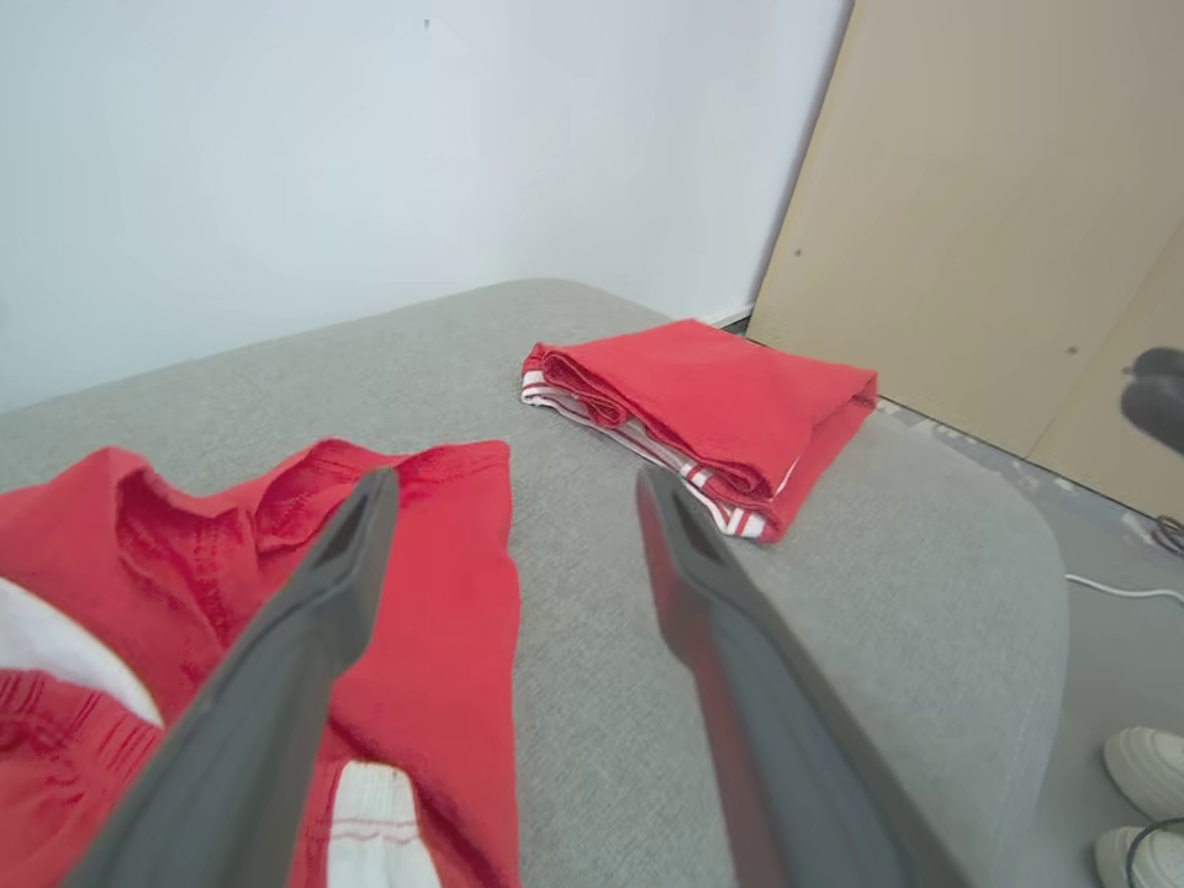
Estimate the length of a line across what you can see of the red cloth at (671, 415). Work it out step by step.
True size ~ 19.7 cm
Endpoints: (523, 374), (830, 460)
Size in the image = sqrt((830 - 523)**2 + (460 - 374)**2) = 319 px
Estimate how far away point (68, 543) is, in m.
0.177
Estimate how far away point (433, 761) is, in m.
0.166
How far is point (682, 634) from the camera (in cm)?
8.3
